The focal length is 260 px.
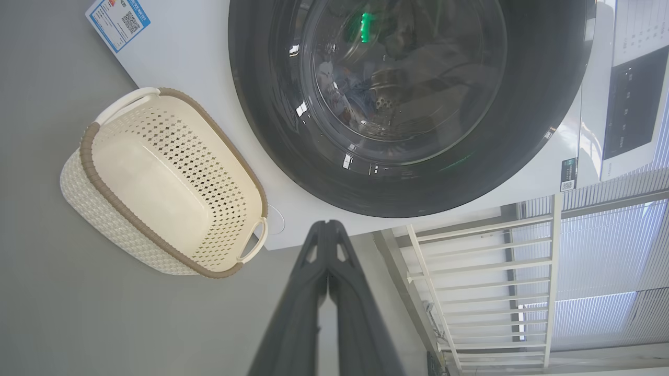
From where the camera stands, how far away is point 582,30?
0.273 meters

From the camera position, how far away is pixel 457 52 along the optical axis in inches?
14.84

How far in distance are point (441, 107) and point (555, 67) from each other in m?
0.153

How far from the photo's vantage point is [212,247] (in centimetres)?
48.3

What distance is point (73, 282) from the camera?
0.321 meters

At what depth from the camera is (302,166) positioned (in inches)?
17.67

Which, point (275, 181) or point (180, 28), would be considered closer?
point (180, 28)

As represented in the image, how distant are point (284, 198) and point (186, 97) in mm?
262

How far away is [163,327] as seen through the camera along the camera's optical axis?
0.407m

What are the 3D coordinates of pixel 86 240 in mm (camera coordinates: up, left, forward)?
(-84, 352, 348)

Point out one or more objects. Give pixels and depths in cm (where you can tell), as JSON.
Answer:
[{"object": "door", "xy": [397, 104]}, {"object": "white railing", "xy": [481, 282], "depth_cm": 159.9}]

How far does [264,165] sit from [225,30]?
24.0 centimetres

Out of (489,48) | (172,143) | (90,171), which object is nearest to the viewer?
(90,171)

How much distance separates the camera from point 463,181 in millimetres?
412

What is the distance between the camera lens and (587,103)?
0.343 metres

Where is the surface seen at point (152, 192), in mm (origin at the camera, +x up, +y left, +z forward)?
(-22, 336, 465)

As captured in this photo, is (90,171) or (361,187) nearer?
(90,171)

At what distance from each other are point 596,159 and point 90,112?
0.808 metres
